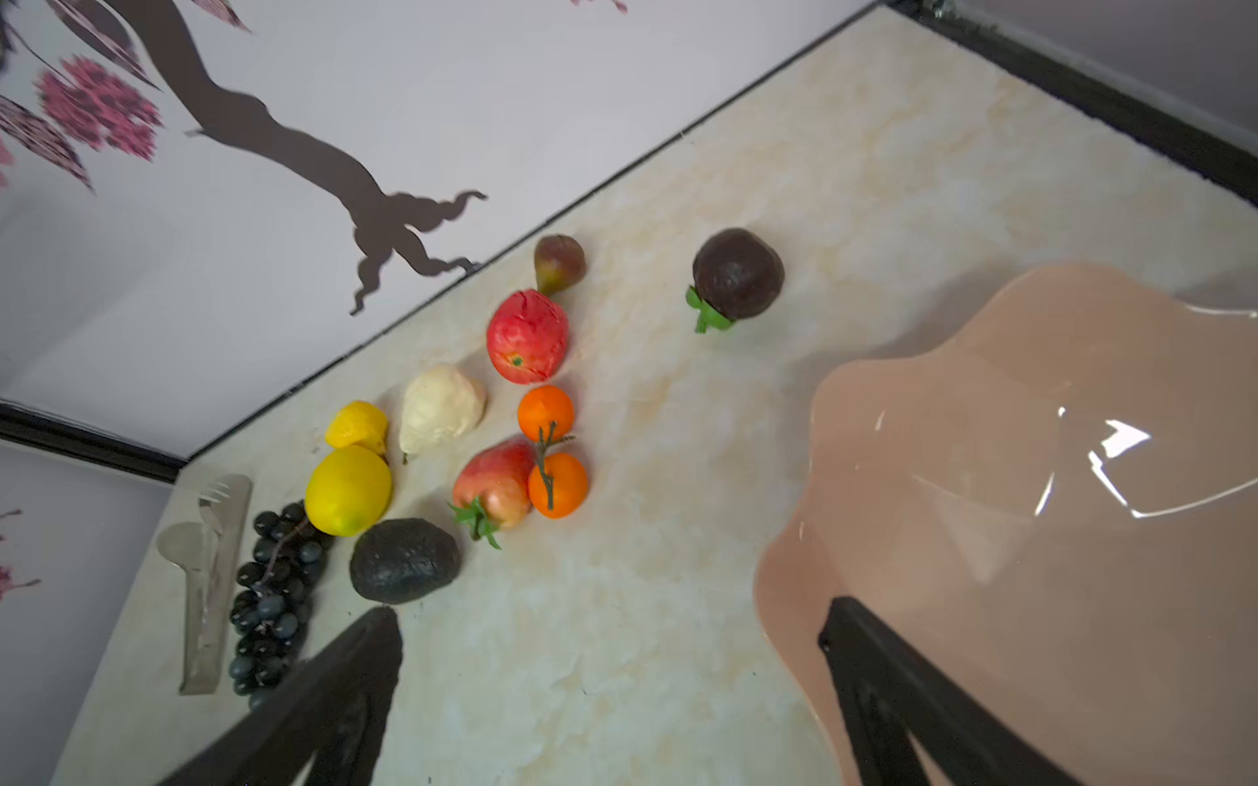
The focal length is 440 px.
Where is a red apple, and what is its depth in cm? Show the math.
Position in the image: (526, 336)
Edge pixels: (503, 375), (552, 302)
Size in pixels = √((552 - 503)² + (375 - 302)²) = 88 px
Actual size ≈ 7.1 cm
Distance = focal length · actual size / size in pixels = 440 · 7.1 / 88 = 35.5 cm
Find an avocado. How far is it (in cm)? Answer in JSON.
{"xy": [403, 563], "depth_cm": 32.0}
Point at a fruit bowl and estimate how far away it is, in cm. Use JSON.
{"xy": [1029, 503], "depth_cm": 20.7}
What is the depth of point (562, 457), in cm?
32.0
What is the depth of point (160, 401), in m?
0.653
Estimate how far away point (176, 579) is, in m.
0.559
